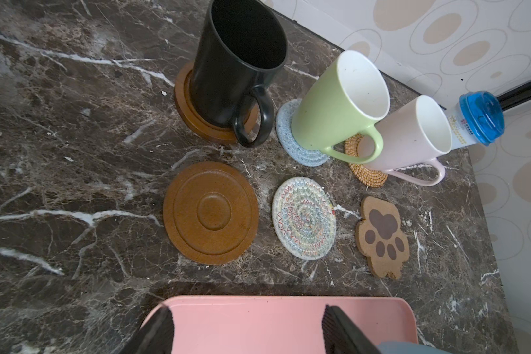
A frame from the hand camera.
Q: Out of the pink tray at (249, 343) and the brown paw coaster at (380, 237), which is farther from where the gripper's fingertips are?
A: The brown paw coaster
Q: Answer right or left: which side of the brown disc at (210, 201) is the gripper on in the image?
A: Right
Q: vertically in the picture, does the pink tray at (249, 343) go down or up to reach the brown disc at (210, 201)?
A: Up
